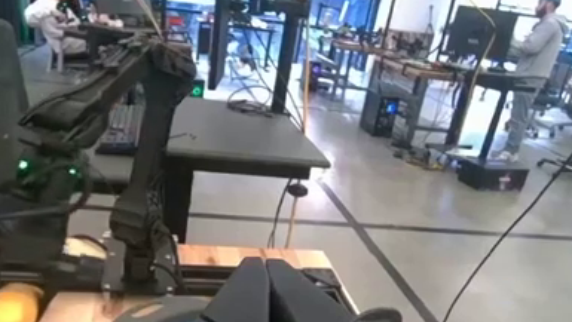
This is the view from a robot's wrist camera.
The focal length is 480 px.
The surface at <293, 291> and the surface at <367, 69> sit about 6.20 meters from each other.
Of the surface at <354, 117> and the surface at <446, 236>, the shallower in depth is the surface at <446, 236>.
Between the surface at <26, 241> and the surface at <387, 113>, the one closer to the camera is the surface at <26, 241>.
The z-distance from the camera to the surface at <293, 291> is 0.09 meters.
